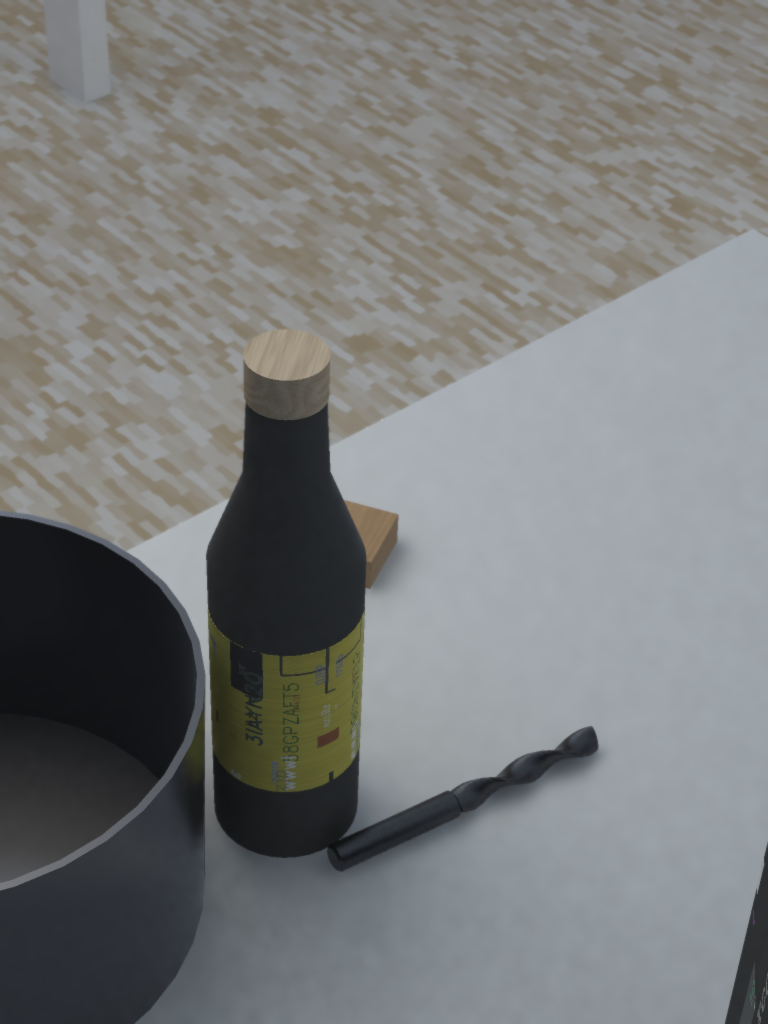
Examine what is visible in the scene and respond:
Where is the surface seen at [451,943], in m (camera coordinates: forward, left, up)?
(0.799, -0.026, -0.169)

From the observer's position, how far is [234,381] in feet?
7.505

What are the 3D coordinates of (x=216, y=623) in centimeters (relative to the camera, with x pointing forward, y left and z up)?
(76.3, 6.3, -4.2)

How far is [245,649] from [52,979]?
0.450ft

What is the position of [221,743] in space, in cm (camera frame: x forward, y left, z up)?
(80.4, 6.4, -9.1)

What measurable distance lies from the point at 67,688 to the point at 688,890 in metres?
0.271

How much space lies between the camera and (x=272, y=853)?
2.716 ft

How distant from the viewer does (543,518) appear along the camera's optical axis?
0.996 m

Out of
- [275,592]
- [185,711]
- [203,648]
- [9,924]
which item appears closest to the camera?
[9,924]

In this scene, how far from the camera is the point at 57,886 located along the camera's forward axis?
681 millimetres

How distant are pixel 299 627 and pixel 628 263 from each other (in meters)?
1.814

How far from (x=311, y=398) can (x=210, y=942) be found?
232 millimetres

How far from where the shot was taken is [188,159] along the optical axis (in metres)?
2.648

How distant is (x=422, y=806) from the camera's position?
83.7 cm

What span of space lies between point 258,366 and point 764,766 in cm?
31.7

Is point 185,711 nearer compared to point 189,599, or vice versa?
point 185,711

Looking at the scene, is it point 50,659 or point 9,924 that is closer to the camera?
point 9,924

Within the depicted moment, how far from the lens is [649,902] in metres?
0.818

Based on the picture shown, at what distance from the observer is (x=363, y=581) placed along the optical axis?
2.497ft

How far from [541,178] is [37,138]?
0.663 meters

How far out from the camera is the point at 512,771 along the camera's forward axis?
2.813 ft

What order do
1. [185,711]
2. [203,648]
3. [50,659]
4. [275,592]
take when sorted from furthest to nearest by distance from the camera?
[203,648] → [50,659] → [185,711] → [275,592]
